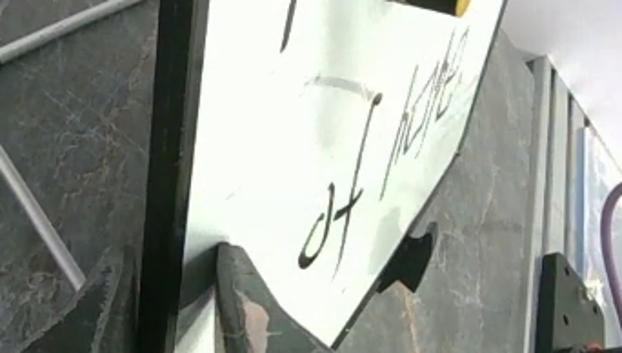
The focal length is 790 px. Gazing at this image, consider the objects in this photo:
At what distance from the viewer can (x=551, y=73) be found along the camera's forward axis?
682 mm

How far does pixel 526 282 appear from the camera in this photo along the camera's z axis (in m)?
0.51

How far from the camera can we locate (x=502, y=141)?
1.807 feet

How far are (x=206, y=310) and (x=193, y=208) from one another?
0.03 metres

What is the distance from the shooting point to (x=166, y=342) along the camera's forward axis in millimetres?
127

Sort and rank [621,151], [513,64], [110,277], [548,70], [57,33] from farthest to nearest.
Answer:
[621,151] > [548,70] > [513,64] > [57,33] > [110,277]

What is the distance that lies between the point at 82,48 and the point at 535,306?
1.130 ft

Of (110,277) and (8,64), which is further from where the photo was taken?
(8,64)

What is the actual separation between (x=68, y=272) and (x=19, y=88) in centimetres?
6.0

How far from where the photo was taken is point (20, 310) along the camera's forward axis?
0.705 ft

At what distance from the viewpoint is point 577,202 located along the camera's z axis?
2.057 feet

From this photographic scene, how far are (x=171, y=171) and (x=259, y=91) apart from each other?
2.6 centimetres

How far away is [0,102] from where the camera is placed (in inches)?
9.07

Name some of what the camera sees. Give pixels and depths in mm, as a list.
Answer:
- whiteboard (330, 91): 168 mm

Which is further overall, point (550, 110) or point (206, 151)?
point (550, 110)

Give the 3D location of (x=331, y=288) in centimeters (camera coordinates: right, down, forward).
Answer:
(0.5, 3.0, 21.7)

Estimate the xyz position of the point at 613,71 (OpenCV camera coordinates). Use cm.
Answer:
(24.1, -8.5, 68.2)

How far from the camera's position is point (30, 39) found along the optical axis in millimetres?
244
